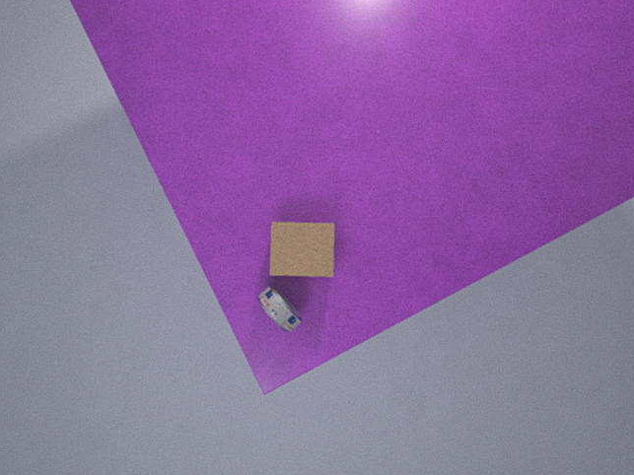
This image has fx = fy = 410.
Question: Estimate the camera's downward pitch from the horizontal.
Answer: 85°.

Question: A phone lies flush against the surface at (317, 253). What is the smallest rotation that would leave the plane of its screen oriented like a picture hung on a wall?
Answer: 90°.

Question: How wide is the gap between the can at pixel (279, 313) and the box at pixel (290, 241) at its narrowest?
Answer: 0.8 inches.

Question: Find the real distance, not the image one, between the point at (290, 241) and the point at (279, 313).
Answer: 5.0 inches.

